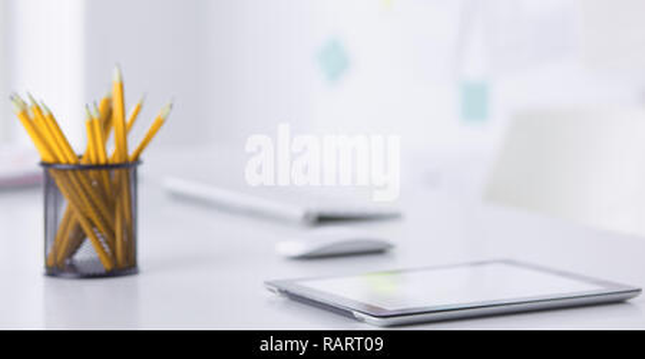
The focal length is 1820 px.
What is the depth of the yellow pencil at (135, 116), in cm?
165.1
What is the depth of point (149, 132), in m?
1.635
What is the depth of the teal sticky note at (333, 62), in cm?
441.8
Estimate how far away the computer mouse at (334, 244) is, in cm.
172.3
